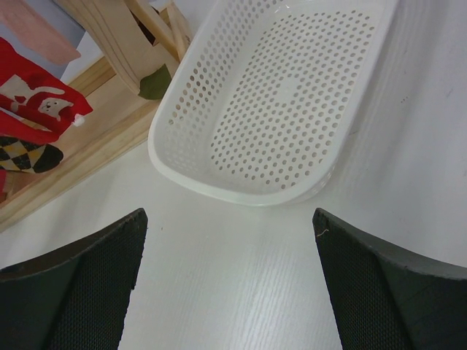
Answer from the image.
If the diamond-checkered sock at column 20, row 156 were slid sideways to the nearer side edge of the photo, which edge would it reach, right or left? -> left
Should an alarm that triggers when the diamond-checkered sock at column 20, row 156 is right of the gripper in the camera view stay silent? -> yes
